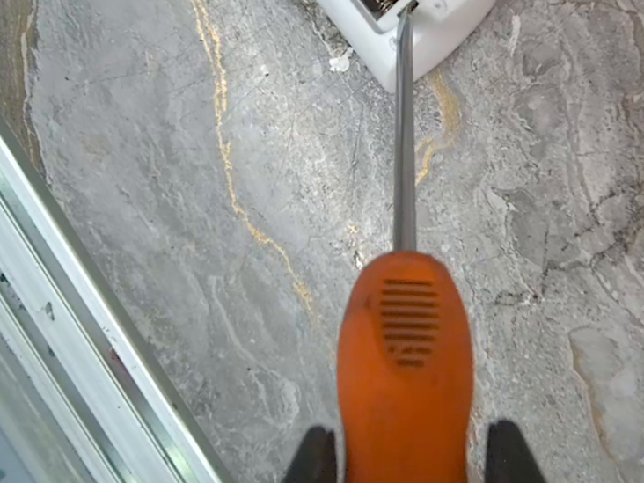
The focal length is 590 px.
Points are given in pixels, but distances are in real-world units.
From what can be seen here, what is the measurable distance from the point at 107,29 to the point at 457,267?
0.552 feet

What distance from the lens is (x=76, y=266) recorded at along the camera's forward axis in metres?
0.289

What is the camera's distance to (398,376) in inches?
3.51

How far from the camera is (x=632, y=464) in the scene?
229 millimetres

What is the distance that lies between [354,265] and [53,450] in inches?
6.94

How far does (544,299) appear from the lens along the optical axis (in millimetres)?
220

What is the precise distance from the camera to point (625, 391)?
221mm

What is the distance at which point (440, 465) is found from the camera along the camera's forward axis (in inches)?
3.31

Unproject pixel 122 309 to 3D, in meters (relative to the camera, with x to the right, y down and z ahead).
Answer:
(-0.086, 0.025, 0.289)

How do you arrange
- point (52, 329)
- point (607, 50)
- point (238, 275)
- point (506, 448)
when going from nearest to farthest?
point (506, 448) → point (607, 50) → point (238, 275) → point (52, 329)

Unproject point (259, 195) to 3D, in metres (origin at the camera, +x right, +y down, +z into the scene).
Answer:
(-0.024, -0.019, 0.247)

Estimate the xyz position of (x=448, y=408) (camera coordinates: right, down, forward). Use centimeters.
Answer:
(1.9, 2.2, 8.8)

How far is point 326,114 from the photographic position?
0.226m

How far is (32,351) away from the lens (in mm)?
313

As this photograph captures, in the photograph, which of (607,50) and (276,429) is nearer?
(607,50)

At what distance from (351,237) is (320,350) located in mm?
49

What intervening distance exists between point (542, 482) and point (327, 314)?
0.173m

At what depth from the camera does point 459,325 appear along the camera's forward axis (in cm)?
9.3

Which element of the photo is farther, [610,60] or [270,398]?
[270,398]

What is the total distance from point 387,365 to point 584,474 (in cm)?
18.7

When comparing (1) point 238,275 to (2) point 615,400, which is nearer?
(2) point 615,400

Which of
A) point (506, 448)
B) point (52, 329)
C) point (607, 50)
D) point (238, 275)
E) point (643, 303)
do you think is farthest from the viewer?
point (52, 329)
